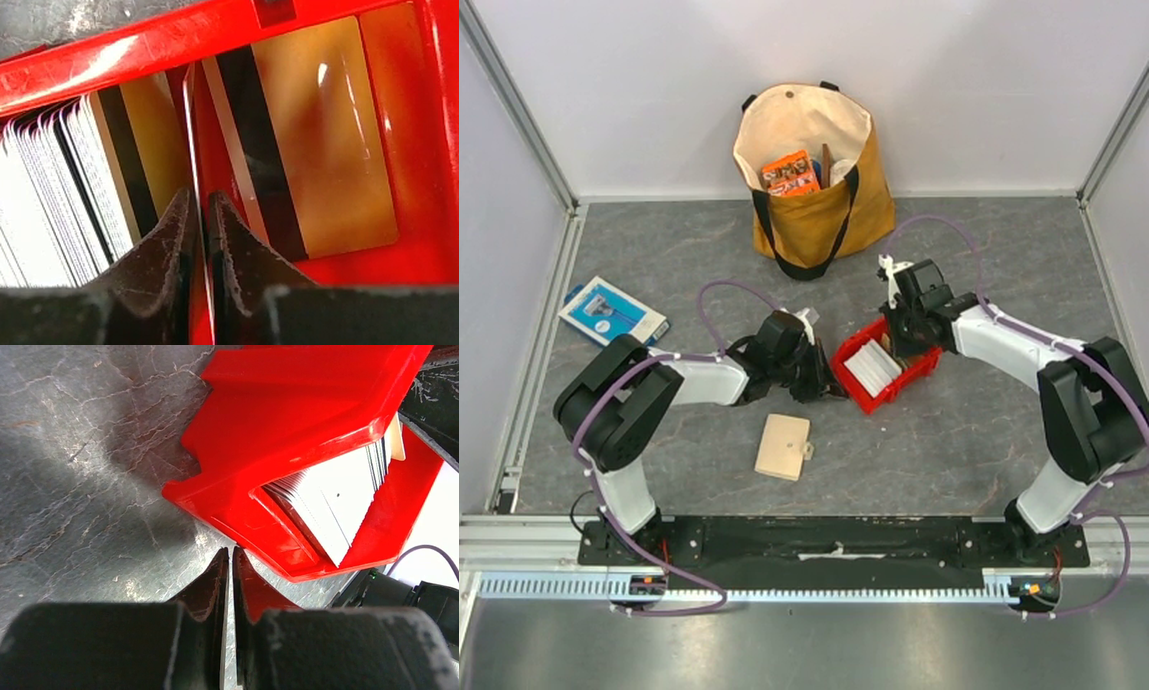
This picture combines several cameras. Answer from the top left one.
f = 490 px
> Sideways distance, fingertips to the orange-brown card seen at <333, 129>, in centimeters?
5 centimeters to the right
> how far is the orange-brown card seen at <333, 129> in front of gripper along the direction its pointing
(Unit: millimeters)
31 millimeters
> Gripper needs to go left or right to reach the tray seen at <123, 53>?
left
